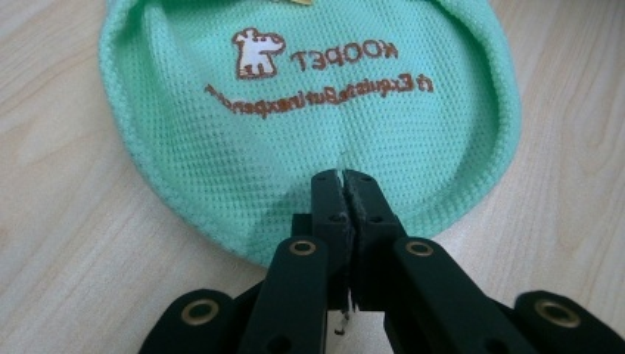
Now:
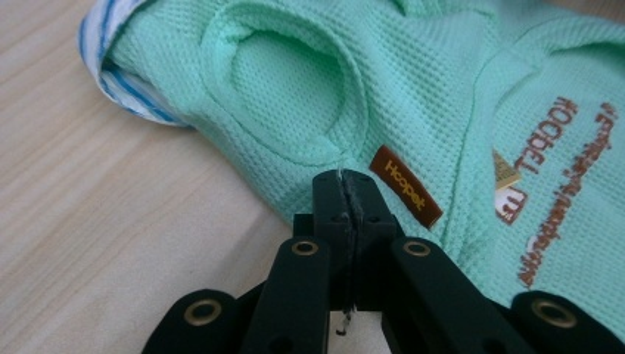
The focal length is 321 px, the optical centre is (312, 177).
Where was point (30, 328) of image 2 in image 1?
out of view
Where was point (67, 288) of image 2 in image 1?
out of view
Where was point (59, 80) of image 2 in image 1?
out of view
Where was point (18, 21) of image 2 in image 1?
out of view
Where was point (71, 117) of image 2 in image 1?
out of view
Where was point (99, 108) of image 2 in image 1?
out of view
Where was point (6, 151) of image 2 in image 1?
out of view
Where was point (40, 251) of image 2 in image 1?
out of view
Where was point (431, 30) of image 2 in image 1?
out of view
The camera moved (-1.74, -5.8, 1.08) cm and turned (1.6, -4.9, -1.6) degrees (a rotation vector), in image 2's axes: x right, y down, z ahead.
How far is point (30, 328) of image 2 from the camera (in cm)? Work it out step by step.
Same point in image 1: out of view, so can't triangulate
Estimated depth: about 10.3 cm
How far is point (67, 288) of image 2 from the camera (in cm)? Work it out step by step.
Same point in image 1: out of view, so can't triangulate
Estimated depth: about 10.8 cm
